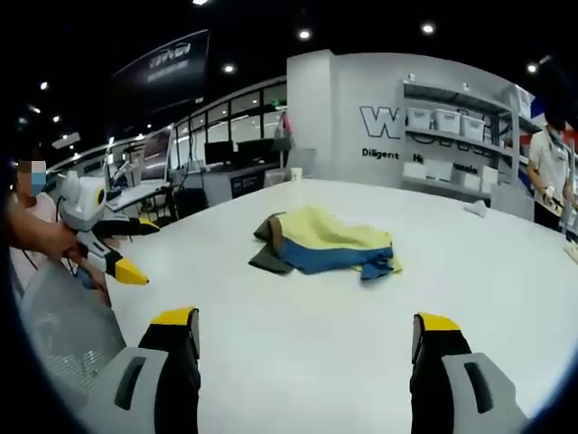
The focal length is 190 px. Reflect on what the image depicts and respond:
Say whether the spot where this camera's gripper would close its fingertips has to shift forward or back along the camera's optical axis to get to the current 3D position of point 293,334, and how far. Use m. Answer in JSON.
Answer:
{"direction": "forward", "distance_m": 0.081}

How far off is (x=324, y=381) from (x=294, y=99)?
3.024 metres

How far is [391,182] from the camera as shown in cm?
240.7

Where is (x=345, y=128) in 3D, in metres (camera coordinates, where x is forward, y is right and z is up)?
(2.459, 0.659, 1.402)

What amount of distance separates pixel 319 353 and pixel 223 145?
10.422 feet

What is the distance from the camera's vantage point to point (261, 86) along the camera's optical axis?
120.40 inches

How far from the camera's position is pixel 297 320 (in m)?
0.230

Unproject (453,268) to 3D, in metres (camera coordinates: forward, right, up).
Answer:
(0.291, 0.316, -0.088)

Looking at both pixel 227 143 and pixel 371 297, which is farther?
pixel 227 143

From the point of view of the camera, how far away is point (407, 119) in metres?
1.612

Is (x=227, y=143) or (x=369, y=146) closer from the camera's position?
(x=369, y=146)

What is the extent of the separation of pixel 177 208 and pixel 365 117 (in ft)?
9.848

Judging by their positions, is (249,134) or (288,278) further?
(249,134)

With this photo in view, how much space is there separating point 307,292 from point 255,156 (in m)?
3.087

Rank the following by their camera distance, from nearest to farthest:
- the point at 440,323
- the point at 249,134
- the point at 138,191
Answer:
the point at 440,323, the point at 138,191, the point at 249,134

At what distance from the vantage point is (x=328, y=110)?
7.374 feet

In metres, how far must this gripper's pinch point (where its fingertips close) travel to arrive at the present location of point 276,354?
0.110

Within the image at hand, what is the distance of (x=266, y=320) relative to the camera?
0.751ft

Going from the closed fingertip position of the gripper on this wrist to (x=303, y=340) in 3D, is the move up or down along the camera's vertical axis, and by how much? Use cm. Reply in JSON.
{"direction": "down", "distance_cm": 8.1}

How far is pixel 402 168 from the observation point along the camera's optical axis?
71.70 inches

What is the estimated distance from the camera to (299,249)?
37.9 cm

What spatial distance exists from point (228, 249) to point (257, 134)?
391.1 centimetres

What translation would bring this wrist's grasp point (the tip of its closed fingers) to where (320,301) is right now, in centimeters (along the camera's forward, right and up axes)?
(13.4, 1.8, -5.4)

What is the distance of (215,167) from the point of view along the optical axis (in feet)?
8.659

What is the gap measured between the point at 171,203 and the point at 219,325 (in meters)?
0.822

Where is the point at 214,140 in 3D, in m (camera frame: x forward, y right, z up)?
(4.356, -2.264, 2.264)

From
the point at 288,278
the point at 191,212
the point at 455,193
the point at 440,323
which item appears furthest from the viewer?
the point at 191,212
